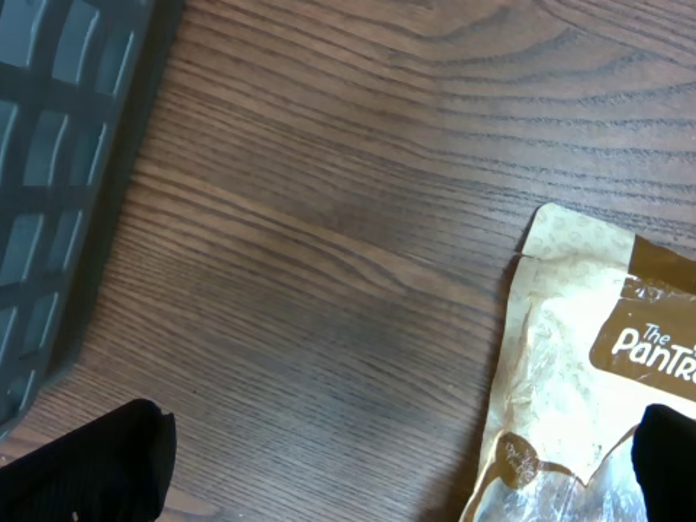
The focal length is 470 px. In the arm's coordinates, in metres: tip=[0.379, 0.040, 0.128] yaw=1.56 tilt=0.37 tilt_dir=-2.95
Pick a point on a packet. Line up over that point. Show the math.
Packet: pixel (643, 326)
Where the gripper would land: (412, 306)
Offset right in the picture ≈ 0.099 m
Offset up in the picture ≈ -0.003 m
Picture right, in the arm's axes = (cos(yaw), sin(yaw)) = (cos(1.56), sin(1.56)) = (0.011, 1.000)
Picture up, in the arm's axes = (-sin(yaw), cos(yaw)) = (-1.000, 0.011)
Move = offset right × picture right + offset up × picture up = 0.099 × (0.011, 1.000) + (-0.003) × (-1.000, 0.011) = (0.004, 0.099) m
New position = tip + move = (0.379, 0.040) + (0.004, 0.099) = (0.383, 0.139) m
Length of the move = √(0.004² + 0.099²) = 0.099 m
Lined up before the move (within 0.02 m)? 0.099 ≥ 0.02, so no
